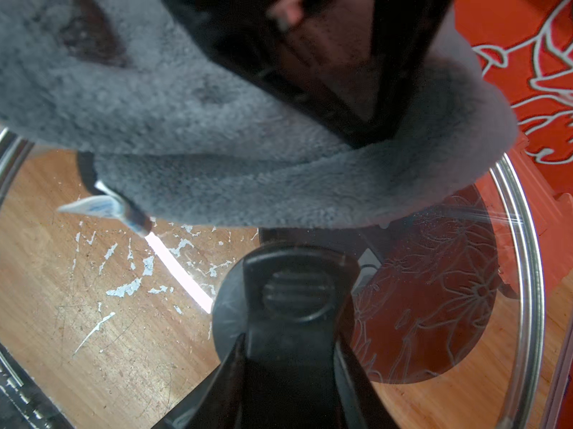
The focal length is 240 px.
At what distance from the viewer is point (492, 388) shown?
35.0 cm

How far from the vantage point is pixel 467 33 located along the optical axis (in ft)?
1.392

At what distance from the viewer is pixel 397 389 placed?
0.325 m

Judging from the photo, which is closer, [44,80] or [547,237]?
[44,80]

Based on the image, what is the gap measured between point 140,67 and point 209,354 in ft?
1.016

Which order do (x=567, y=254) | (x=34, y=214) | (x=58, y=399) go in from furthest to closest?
(x=567, y=254) → (x=34, y=214) → (x=58, y=399)

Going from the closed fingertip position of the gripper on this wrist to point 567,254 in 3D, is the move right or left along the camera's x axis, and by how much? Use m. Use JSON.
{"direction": "right", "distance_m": 0.433}

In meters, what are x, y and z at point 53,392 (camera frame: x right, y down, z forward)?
(-0.250, 0.178, 0.266)

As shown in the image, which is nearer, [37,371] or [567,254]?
[37,371]

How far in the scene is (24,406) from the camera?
0.260m

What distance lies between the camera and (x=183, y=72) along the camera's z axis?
0.220 feet

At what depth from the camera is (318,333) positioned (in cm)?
8.2

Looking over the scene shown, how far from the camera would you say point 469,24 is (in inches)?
16.33

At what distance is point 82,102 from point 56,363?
340mm

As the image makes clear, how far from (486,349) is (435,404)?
4.67 inches

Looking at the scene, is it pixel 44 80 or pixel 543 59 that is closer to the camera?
pixel 44 80

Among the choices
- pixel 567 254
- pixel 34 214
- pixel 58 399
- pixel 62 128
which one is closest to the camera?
pixel 62 128

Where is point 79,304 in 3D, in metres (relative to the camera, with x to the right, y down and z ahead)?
(-0.244, 0.099, 0.290)

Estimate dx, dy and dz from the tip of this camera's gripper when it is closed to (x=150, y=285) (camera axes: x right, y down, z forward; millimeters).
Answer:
(-173, 35, 211)

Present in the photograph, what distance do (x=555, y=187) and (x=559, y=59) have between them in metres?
0.240

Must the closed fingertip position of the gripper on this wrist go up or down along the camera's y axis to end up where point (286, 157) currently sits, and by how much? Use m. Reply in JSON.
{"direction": "up", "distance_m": 0.068}

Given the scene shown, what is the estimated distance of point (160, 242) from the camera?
12.70 inches

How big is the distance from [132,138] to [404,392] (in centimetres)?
41.0

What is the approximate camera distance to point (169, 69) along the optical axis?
0.066m

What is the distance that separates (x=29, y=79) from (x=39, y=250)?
1.111 feet

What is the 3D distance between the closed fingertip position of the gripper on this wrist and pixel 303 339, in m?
0.018

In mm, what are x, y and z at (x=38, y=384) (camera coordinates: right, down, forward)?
(-265, 170, 266)
